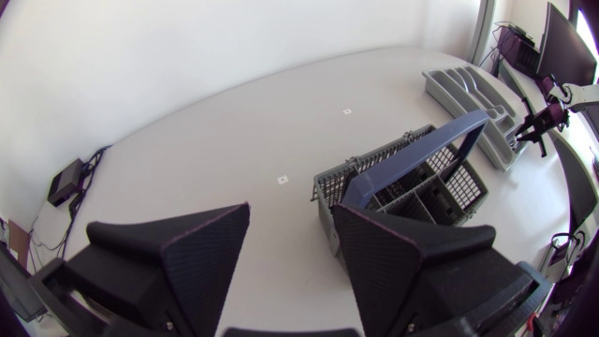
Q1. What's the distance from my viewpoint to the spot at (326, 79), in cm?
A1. 59.4 cm

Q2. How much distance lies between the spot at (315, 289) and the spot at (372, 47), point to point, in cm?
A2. 80.3 cm

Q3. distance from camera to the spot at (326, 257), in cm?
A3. 29.8 cm

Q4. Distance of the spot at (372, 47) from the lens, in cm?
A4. 70.7 cm

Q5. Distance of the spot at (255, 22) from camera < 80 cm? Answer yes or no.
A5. yes

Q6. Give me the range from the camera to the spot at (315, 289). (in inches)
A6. 10.6 in

